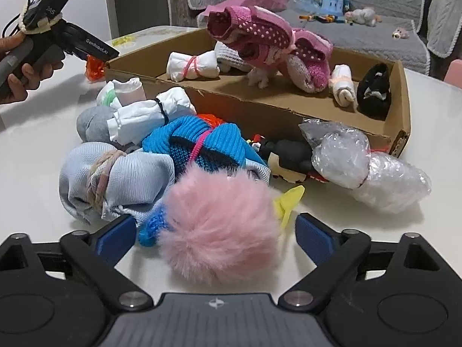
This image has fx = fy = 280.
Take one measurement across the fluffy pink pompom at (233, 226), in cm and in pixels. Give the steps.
Actual size ≈ 5.2 cm
Edge pixels: (166, 218), (279, 233)
Size in pixels = √((279 − 166)² + (233 − 218)²) = 114 px
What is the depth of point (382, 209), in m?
0.159
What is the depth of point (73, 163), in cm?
15.6
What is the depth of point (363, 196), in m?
0.156
